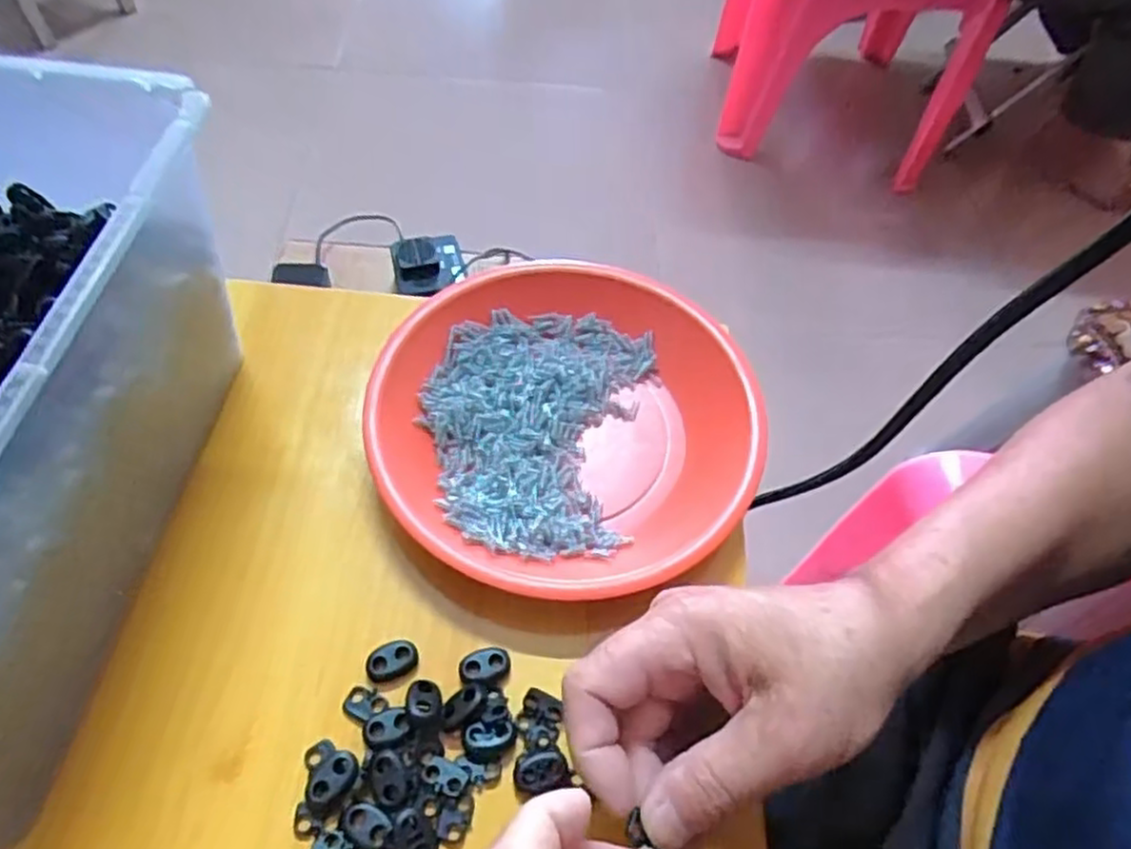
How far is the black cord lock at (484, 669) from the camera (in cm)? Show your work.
Endpoints: (458, 667), (510, 667)
True size ≈ 2.2 cm
Size in the image = 510 - 458 = 52 px
Focal length ≈ 720 px
Distance = focal length × true size / size in the image = 720 × 2.2 / 52 = 30.5 cm
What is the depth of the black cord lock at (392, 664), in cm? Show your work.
Endpoints: (365, 661), (418, 661)
True size ≈ 2.3 cm
Size in the image = 418 - 365 = 53 px
Distance = focal length × true size / size in the image = 720 × 2.3 / 53 = 31.2 cm
